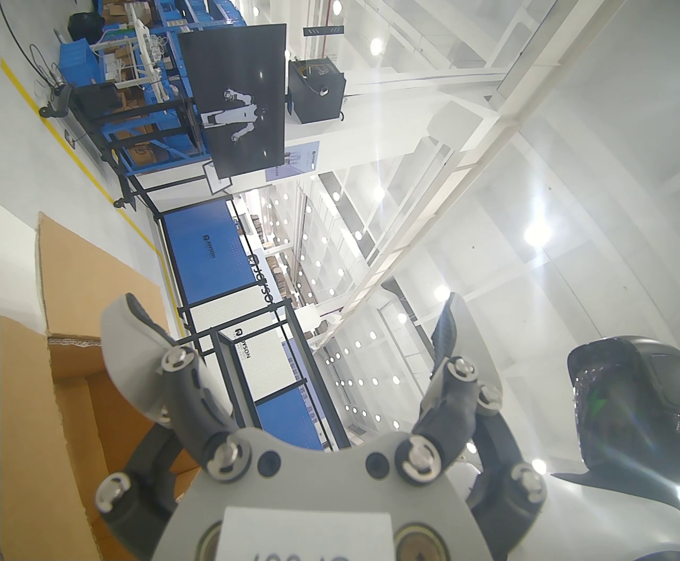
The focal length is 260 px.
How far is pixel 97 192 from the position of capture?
209.7 cm

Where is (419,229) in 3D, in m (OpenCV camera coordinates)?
(1.990, -1.158, 5.290)

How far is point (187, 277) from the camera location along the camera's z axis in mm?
3340

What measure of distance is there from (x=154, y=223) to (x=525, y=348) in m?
6.247

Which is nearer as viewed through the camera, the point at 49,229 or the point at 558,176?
the point at 49,229

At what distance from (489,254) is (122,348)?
5474 millimetres

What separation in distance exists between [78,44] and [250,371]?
3.696m

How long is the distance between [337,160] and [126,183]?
2839mm

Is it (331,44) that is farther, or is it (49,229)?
(331,44)

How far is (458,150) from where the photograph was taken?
12.857ft

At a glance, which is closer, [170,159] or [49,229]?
[49,229]

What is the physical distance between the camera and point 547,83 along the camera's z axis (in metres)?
3.424

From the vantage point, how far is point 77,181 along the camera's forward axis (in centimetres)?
182.8

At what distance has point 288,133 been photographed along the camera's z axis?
3273 mm

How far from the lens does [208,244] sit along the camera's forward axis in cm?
353.4

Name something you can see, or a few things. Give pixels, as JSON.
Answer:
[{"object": "box", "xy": [64, 373]}]

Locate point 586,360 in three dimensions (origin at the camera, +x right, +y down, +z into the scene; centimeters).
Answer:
(47.6, 13.8, 43.0)

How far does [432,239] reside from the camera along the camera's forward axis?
214.03 inches
